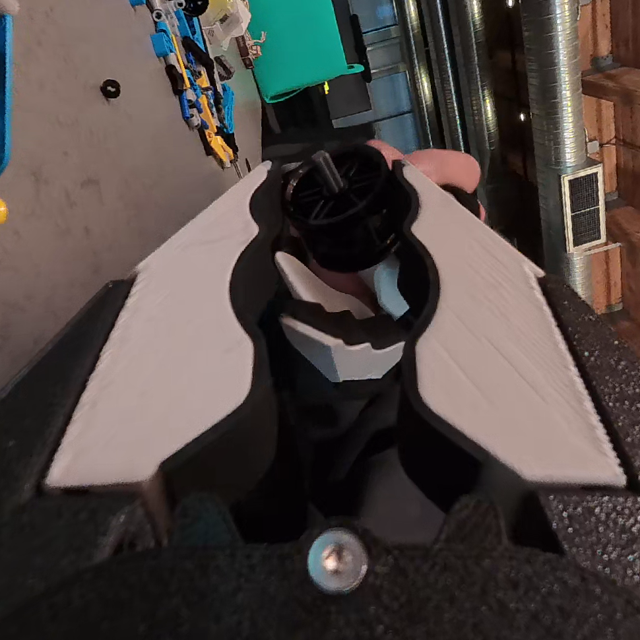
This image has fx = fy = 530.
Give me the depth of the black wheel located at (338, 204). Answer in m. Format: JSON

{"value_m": 0.134}

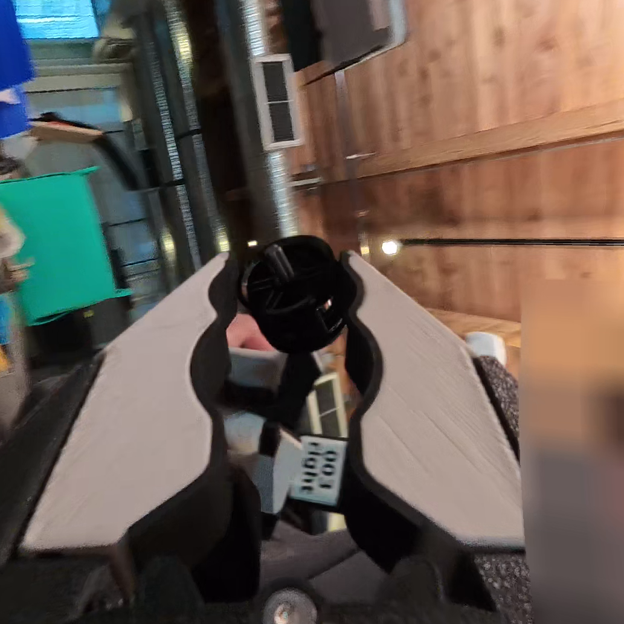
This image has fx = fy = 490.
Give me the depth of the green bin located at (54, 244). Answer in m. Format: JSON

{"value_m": 1.361}

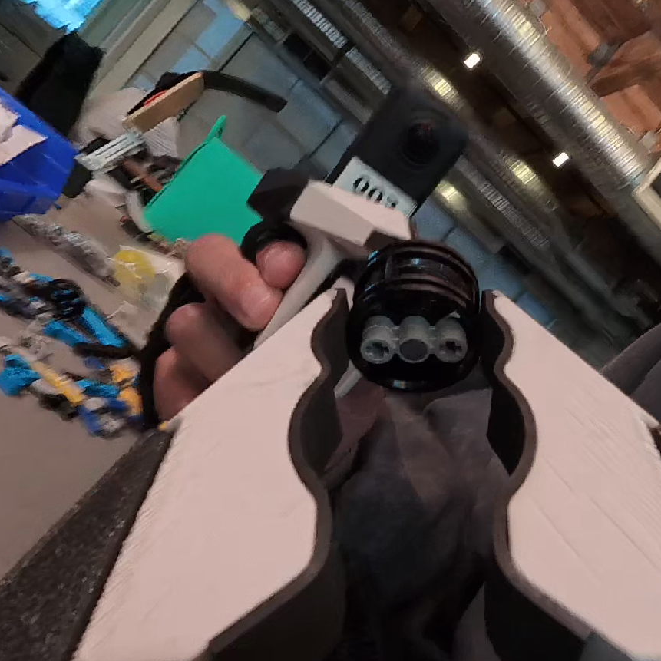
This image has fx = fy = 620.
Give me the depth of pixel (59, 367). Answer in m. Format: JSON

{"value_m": 0.456}

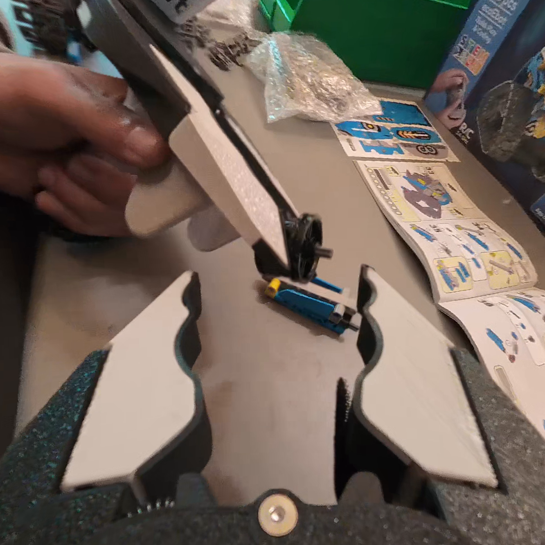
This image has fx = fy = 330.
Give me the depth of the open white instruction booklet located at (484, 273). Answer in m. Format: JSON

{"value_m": 0.297}

